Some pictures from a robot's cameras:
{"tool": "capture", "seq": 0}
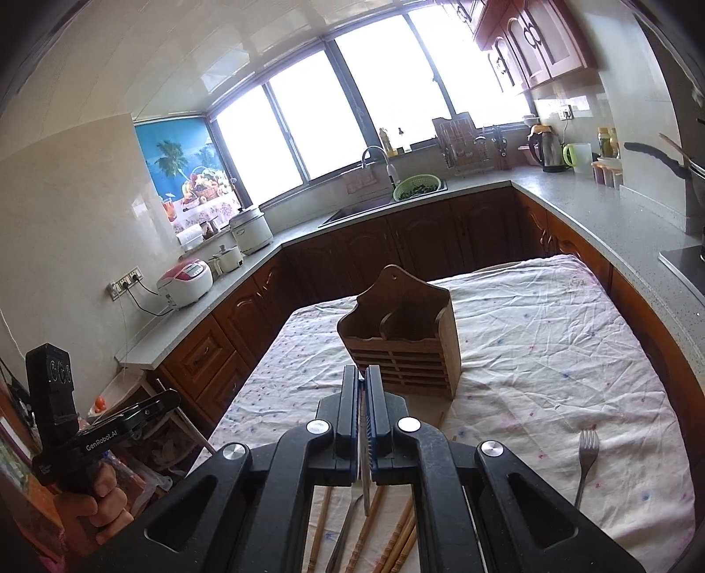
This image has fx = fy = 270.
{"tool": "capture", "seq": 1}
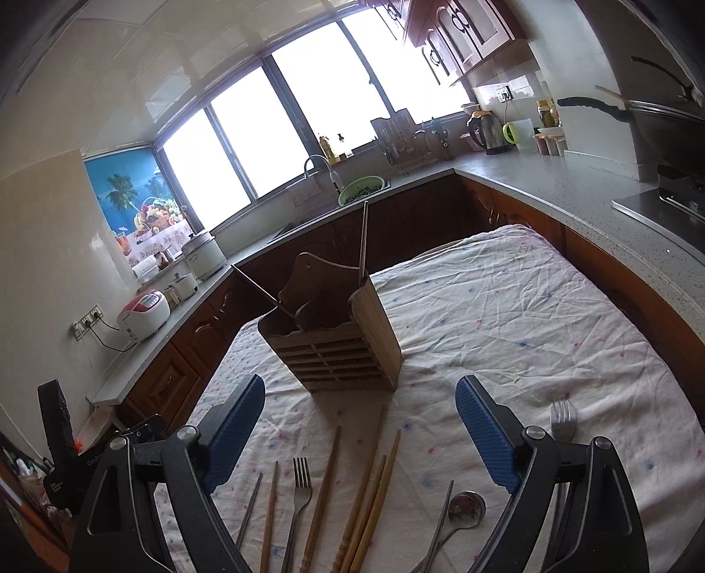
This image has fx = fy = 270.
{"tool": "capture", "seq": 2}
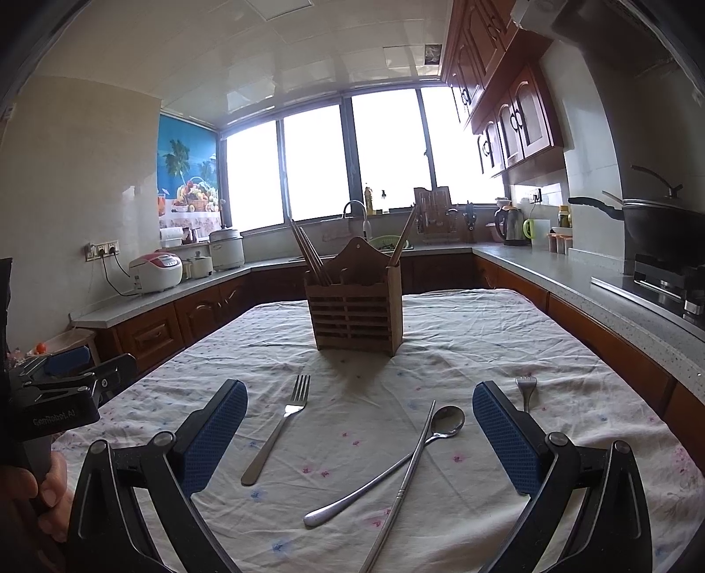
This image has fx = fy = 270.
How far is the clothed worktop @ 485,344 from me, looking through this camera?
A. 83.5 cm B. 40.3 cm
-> B
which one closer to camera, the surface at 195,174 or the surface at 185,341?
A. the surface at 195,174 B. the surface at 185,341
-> B
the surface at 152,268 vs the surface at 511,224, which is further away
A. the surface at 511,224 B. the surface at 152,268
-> A
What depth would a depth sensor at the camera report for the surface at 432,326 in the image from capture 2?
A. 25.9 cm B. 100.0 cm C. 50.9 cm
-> C
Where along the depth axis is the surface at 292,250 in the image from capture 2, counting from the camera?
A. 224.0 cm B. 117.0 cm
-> A
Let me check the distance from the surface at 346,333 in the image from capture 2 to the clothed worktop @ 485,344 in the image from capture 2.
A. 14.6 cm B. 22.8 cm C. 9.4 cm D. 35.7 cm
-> B
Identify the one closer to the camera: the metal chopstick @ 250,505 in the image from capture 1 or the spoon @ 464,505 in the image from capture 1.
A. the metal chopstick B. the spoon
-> B
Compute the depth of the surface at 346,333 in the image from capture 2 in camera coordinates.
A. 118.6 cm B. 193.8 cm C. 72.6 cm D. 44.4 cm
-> D
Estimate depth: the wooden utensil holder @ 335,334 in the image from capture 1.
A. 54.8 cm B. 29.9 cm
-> B
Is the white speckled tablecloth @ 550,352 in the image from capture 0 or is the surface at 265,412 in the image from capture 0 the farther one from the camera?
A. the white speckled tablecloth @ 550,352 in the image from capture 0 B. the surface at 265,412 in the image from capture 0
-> B
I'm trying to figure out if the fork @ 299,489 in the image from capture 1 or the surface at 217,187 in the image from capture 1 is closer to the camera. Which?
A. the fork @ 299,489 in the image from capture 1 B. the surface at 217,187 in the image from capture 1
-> A
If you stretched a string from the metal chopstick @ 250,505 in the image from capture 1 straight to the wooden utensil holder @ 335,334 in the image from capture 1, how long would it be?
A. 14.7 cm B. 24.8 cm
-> B
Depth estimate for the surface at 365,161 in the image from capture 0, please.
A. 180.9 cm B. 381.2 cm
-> A
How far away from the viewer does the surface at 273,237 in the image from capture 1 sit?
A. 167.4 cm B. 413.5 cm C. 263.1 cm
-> A
